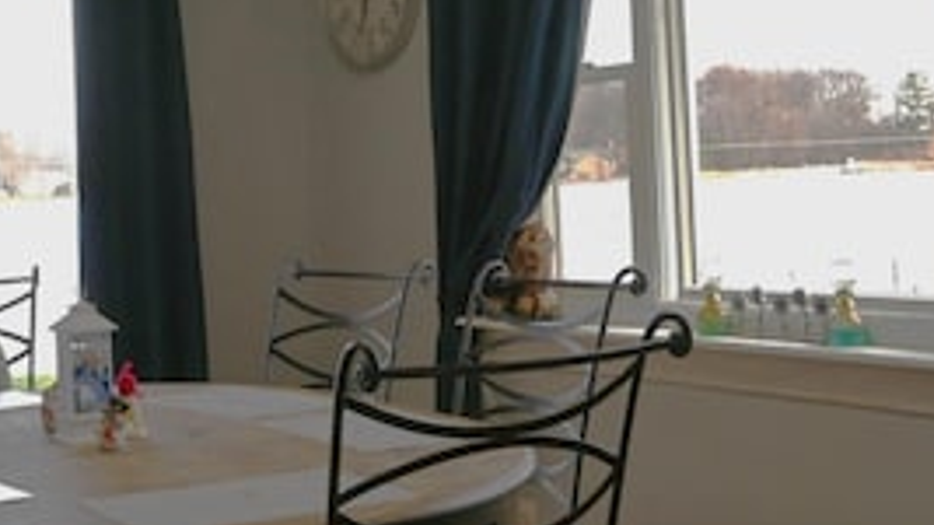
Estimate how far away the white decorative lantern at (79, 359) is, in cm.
264.8
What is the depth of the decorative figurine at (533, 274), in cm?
397.9
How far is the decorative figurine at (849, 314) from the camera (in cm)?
320.7
